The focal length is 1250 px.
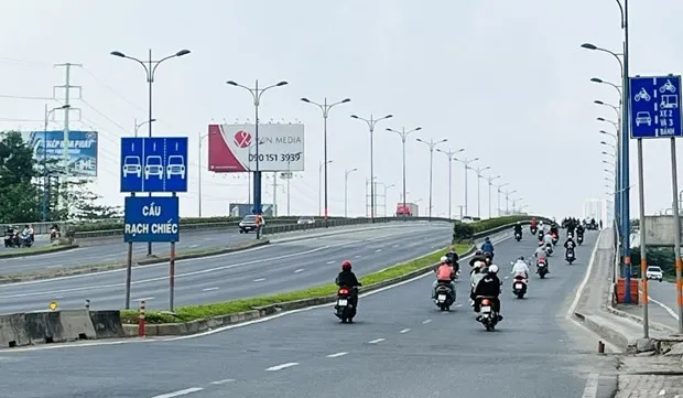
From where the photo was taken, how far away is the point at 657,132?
74.0ft

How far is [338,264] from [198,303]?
26798mm

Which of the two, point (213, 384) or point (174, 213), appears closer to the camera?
point (213, 384)

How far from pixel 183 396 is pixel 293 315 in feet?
67.1

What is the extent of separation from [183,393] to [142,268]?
45.9 meters

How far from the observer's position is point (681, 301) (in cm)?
2258

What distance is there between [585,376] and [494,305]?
36.9 feet

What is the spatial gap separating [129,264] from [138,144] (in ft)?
9.60

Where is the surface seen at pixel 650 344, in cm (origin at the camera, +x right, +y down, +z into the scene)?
(558, 262, 2256)

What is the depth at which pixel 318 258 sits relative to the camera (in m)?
68.9

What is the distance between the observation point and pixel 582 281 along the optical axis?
52812mm

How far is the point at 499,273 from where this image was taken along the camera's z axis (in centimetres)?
5781

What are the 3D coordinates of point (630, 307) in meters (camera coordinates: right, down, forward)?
(9.76, 3.64, 42.19)

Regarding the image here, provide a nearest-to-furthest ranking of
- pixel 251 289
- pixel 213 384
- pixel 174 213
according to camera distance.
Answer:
pixel 213 384 → pixel 174 213 → pixel 251 289

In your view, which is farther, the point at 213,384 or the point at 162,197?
the point at 162,197

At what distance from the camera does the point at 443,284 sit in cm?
3738

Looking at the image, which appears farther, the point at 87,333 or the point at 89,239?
the point at 89,239

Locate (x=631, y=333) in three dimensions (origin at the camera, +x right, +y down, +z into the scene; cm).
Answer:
(612, 283, 2634)

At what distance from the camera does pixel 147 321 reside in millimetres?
26781

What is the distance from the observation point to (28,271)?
179 ft

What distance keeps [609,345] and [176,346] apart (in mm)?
8889

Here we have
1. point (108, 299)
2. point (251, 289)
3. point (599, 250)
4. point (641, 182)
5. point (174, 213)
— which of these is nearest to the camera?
point (641, 182)

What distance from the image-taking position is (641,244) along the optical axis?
23328mm
